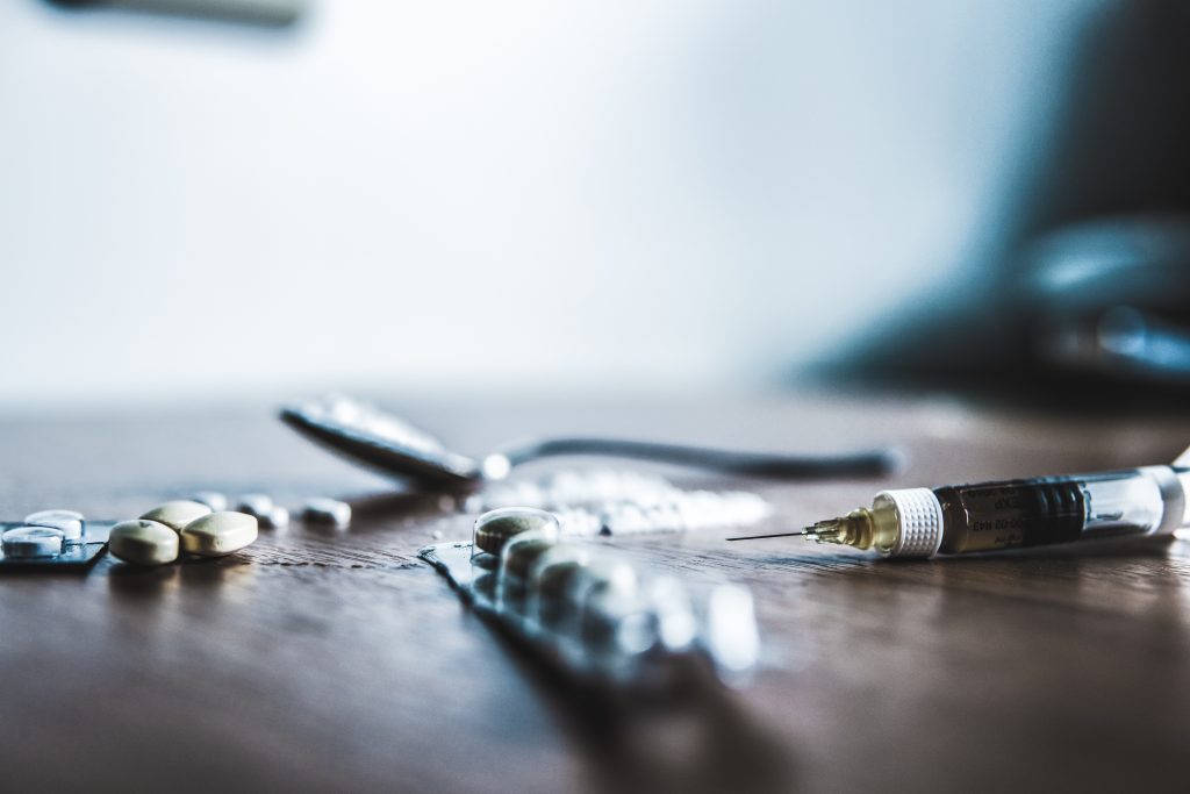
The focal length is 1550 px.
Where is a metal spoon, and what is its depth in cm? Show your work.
Location: (452, 467)
Opposite edges: (281, 415), (895, 467)
Size in the image = √((895 - 281)² + (467 - 415)²) = 616 px
True size ≈ 11.9 cm
Distance = focal length · true size / size in the image = 1550 · 11.9 / 616 = 29.9 cm
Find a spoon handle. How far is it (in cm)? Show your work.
Location: (708, 458)
Opposite edges: (487, 458), (897, 465)
Size in the image = √((897 - 487)² + (465 - 458)²) = 410 px
True size ≈ 9.0 cm
Distance = focal length · true size / size in the image = 1550 · 9.0 / 410 = 34.0 cm
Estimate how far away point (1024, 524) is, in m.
0.231
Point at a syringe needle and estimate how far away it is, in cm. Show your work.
Location: (769, 536)
Opposite edges: (729, 539), (804, 533)
Size in the image = √((804 - 729)² + (539 - 533)²) = 75 px
True size ≈ 1.2 cm
Distance = focal length · true size / size in the image = 1550 · 1.2 / 75 = 24.8 cm
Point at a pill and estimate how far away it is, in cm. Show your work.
Location: (509, 526)
Opposite edges: (473, 536), (553, 514)
Size in the image = √((553 - 473)² + (536 - 514)²) = 83 px
True size ≈ 1.2 cm
Distance = focal length · true size / size in the image = 1550 · 1.2 / 83 = 22.4 cm
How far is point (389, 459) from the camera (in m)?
0.291
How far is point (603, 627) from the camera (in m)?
0.175
